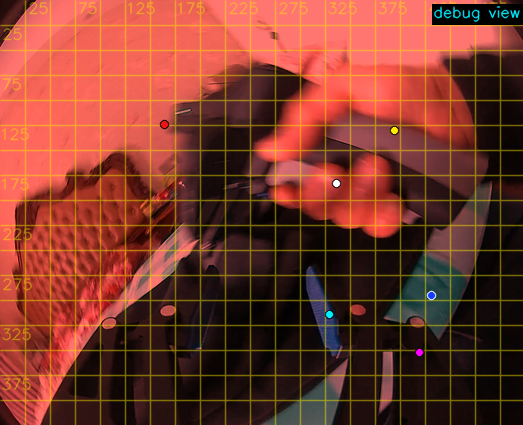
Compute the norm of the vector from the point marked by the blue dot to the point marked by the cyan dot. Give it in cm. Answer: about 8.2 cm
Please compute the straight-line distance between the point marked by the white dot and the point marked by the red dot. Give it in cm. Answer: about 163.3 cm
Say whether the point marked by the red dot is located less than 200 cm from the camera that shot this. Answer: yes
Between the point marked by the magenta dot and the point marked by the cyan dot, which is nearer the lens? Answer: the point marked by the magenta dot
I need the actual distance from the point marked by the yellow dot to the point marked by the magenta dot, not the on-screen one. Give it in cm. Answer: about 8.6 cm
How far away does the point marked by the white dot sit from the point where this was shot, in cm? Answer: about 9.0 cm
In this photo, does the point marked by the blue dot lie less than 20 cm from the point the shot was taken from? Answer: yes
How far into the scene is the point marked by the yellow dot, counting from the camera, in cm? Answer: about 7.0 cm
